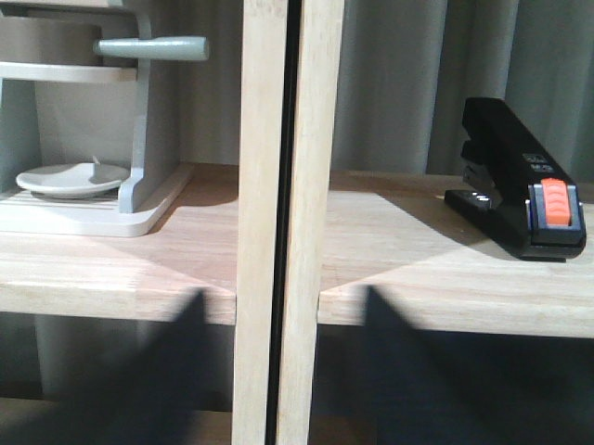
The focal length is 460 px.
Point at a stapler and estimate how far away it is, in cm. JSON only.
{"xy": [524, 204], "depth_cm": 30.7}
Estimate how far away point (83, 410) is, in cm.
6.9
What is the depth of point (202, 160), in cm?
60.8
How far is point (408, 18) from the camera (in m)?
0.553
